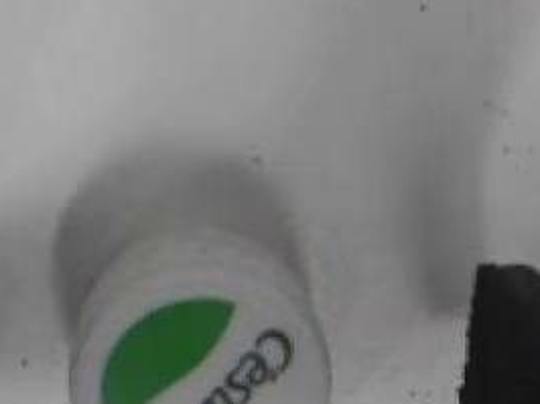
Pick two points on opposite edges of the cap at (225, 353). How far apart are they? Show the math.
Real span ≈ 2.9 cm
Edges: (69, 393), (321, 330)
Apparent span = √((321 - 69)² + (393 - 330)²) = 260 px
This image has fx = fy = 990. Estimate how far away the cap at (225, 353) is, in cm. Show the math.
Depth = focal length × real span / apparent span = 990 × 2.9 / 260 = 11.0 cm
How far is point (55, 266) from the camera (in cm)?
12.1
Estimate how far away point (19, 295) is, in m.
0.121
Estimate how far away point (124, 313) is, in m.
0.111
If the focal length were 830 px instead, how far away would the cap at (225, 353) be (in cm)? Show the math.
Depth = focal length × real span / apparent span = 830 × 2.9 / 260 = 9.3 cm
